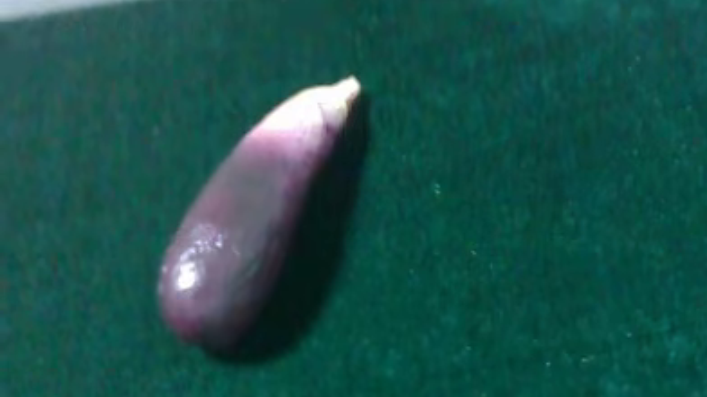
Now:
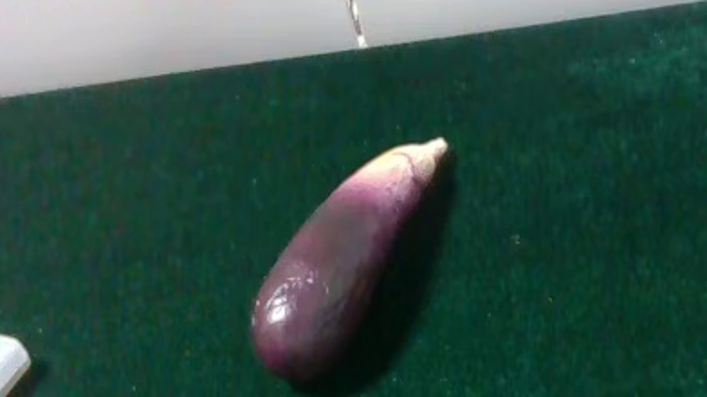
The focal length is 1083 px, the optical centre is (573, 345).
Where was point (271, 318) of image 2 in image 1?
[179, 286]
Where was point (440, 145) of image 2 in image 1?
[352, 87]
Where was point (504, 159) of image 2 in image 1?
[420, 100]
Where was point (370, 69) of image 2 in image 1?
[274, 1]
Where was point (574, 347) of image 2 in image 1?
[500, 302]
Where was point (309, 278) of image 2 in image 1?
[217, 241]
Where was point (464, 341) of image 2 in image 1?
[386, 299]
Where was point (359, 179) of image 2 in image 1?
[267, 129]
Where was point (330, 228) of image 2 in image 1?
[239, 185]
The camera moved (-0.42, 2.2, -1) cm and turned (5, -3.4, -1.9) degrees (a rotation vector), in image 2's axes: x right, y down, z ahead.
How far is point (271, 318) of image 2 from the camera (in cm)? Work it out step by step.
In image 1: (179, 286)
Lens distortion: small
Corrected for the turn = (179, 286) rotated by (-5, 3.4, 1.9) degrees = (251, 369)
Shift in y = 369 - 318 = 51 px
Pixels from centre = 369 - 345 = 24 px
Depth = (focal length × move down - pixels from centre × move ahead) / shift = (1083 × 2.2 - 24 × (-1)) / 51 = (2382.6 - (-24)) / 51 = 2406.6 / 51 = 47.2 cm
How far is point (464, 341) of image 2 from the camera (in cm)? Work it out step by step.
In image 1: (386, 299)
Lens distortion: small
Corrected for the turn = (386, 299) rotated by (-5, 3.4, 1.9) degrees = (452, 389)
Shift in y = 389 - 341 = 48 px
Pixels from centre = 389 - 345 = 44 px
Depth = (focal length × move down - pixels from centre × move ahead) / shift = (1083 × 2.2 - 44 × (-1)) / 48 = (2382.6 - (-44)) / 48 = 2426.6 / 48 = 50.6 cm
